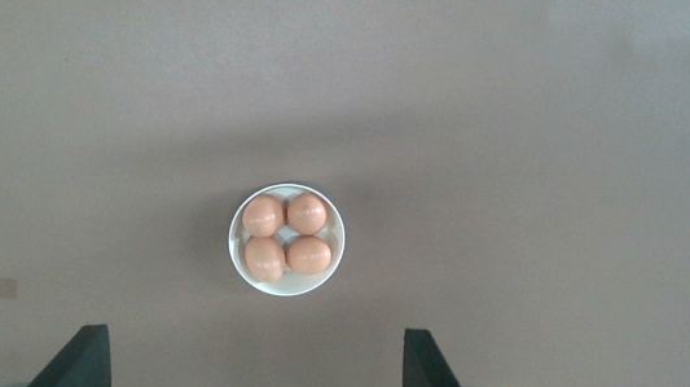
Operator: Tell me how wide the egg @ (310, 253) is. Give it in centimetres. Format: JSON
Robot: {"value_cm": 4.5}
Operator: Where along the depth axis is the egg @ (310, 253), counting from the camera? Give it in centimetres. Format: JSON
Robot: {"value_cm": 51.8}
